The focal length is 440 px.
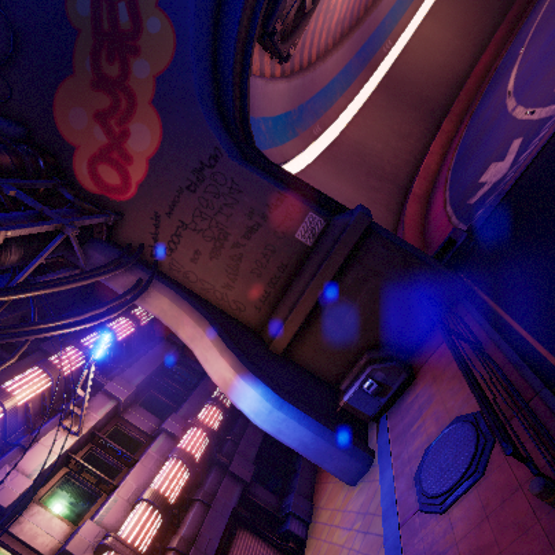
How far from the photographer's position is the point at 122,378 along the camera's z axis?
14.2 metres

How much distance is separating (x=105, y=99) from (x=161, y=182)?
3155 mm

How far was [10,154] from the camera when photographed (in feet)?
43.9

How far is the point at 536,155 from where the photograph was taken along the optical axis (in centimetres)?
1624

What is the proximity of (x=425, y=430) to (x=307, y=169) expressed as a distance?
747 inches

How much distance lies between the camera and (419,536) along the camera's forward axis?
7727mm

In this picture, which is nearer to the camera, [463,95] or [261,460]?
[261,460]

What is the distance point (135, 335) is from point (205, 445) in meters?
5.89

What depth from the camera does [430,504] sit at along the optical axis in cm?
797

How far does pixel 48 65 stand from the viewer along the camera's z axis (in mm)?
14917

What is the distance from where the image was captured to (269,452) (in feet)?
49.9

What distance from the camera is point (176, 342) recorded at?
17902mm

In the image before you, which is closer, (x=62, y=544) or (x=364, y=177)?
(x=62, y=544)

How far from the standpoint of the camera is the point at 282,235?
1471 cm

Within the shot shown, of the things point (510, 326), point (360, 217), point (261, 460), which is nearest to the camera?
point (510, 326)

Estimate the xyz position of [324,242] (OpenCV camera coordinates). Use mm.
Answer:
(1434, -1019, 14336)

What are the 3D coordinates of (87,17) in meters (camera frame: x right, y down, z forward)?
(-6.04, -8.06, 14.42)

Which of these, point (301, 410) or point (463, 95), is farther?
point (463, 95)

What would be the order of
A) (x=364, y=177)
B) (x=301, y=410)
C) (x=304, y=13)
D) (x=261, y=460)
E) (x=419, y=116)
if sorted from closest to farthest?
(x=301, y=410)
(x=261, y=460)
(x=304, y=13)
(x=364, y=177)
(x=419, y=116)

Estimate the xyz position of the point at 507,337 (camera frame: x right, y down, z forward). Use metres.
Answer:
(5.01, 1.38, 10.07)

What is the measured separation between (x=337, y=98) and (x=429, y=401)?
1176 inches

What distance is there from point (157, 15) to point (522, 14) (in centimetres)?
4395

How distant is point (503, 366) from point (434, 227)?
15.5 m
